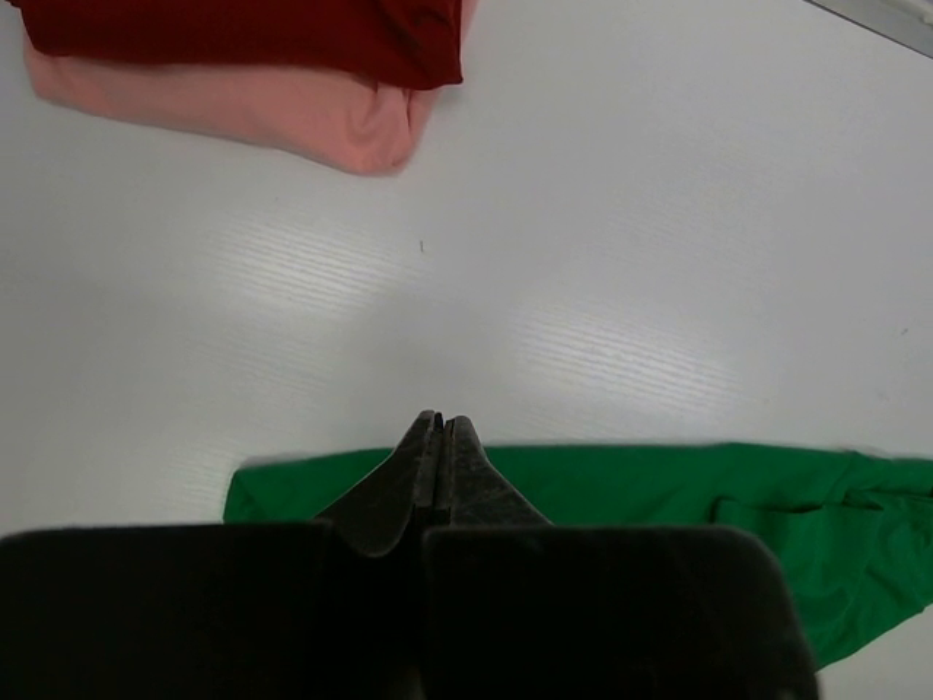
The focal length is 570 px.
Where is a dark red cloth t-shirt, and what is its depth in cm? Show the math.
Location: (397, 43)
Opposite edges: (34, 44), (459, 44)
Size in pixels = 459 - 34 = 425 px
Real size ~ 21.9 cm
Distance = focal length * real size / size in pixels = 570 * 21.9 / 425 = 29.4 cm
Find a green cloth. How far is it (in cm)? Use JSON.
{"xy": [843, 518], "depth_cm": 42.3}
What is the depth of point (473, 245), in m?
0.37
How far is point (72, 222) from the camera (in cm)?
33.6
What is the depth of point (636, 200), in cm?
38.6
